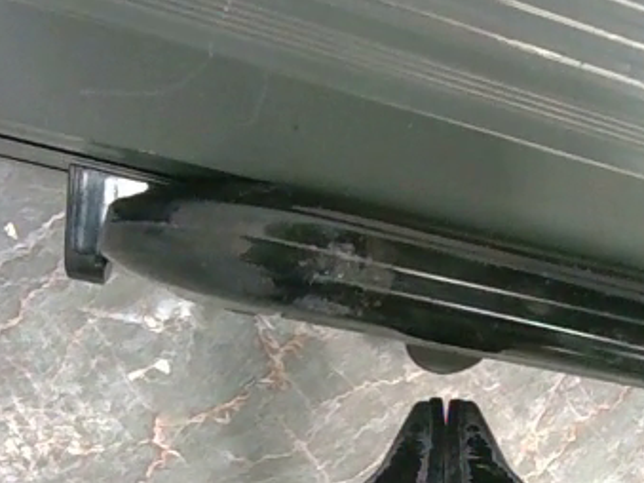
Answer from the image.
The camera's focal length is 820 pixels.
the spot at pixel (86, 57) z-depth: 0.102 metres
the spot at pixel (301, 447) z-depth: 0.196 metres
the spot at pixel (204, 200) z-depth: 0.107 metres
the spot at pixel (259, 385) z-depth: 0.195 metres
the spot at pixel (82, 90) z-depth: 0.104 metres
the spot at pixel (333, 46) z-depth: 0.101 metres
